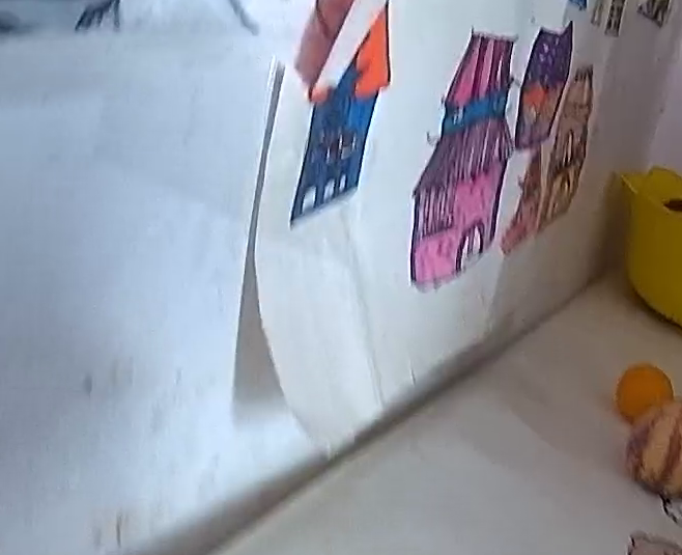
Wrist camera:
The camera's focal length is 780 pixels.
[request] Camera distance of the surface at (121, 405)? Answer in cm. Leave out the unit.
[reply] 19.8
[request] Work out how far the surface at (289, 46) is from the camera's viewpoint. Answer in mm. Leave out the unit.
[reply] 210
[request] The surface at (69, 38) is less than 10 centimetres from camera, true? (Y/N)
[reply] N.
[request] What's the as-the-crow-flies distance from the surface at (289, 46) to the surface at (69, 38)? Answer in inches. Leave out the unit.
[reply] 2.9
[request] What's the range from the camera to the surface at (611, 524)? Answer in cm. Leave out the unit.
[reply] 31.0
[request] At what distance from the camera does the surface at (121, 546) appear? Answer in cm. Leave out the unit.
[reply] 21.2
